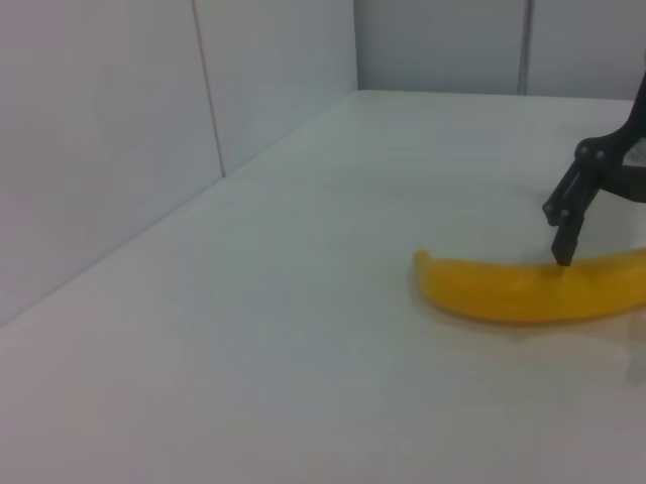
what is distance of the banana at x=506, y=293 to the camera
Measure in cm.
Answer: Somewhere near 41.1 centimetres.
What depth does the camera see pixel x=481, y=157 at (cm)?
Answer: About 66.1 centimetres from the camera.
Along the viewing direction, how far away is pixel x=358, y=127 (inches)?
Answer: Approximately 31.7 inches.
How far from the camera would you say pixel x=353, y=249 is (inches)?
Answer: Roughly 20.1 inches.
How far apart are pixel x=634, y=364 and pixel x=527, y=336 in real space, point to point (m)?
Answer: Straight line: 0.062 metres.
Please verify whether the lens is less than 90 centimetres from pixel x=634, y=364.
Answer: Yep
